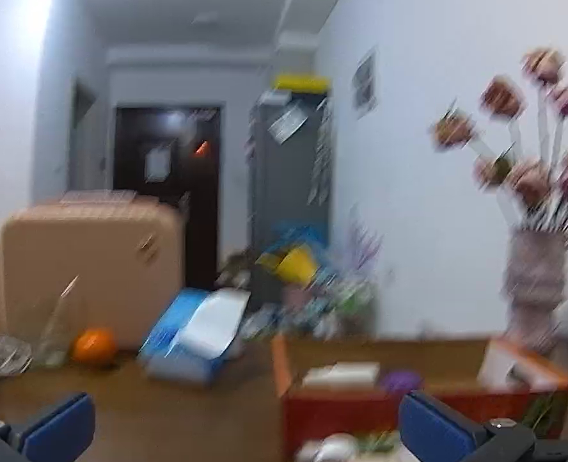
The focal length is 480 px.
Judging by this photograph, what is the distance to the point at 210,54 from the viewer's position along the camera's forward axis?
474.8cm

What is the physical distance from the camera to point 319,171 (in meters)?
3.446

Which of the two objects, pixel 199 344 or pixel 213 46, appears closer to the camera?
pixel 199 344

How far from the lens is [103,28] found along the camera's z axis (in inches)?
158.52

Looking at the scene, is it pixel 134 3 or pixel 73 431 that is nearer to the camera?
pixel 73 431

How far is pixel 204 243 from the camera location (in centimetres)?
506.6

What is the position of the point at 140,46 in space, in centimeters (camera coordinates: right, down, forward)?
(-145.9, -196.1, 459.3)

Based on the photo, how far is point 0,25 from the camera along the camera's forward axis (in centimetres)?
259.7

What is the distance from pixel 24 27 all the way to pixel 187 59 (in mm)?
2263

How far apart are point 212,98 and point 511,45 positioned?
4160 millimetres

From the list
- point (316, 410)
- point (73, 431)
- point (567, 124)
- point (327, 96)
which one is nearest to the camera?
point (73, 431)

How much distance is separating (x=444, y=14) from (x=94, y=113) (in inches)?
143.59

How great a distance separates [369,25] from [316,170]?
119.1 cm

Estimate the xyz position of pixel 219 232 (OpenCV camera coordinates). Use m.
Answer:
(-0.685, 0.014, 5.089)

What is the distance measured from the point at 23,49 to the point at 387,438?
10.393ft

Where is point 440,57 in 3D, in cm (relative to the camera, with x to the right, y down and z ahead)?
(61.5, -68.4, 172.2)

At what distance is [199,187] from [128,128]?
1022mm

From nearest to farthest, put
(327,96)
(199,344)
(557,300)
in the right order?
(199,344), (557,300), (327,96)

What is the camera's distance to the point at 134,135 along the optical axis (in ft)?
16.174

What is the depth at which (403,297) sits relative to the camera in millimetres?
2088

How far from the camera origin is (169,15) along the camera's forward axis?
12.728ft

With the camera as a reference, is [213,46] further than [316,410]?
Yes

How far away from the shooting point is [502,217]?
133.6 cm
